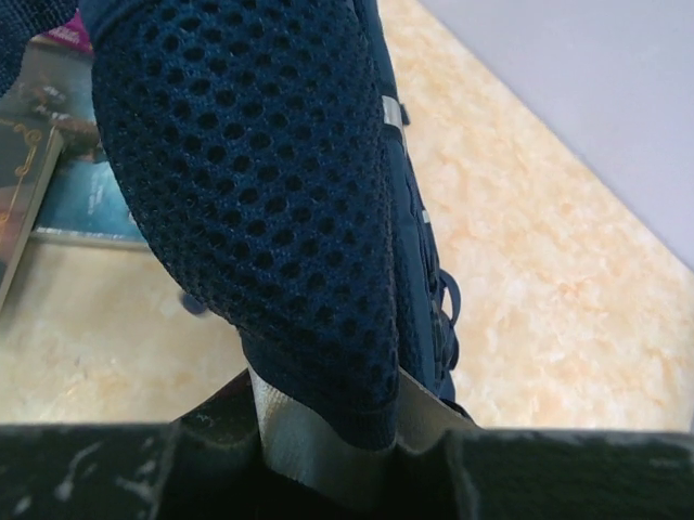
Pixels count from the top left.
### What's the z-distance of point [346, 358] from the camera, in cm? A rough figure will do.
6cm

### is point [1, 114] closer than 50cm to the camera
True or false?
True

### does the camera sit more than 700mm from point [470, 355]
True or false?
False

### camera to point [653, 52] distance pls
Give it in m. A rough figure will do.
0.47m

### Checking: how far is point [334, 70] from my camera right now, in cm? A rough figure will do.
6cm

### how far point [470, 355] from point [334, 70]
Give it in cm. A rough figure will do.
43cm

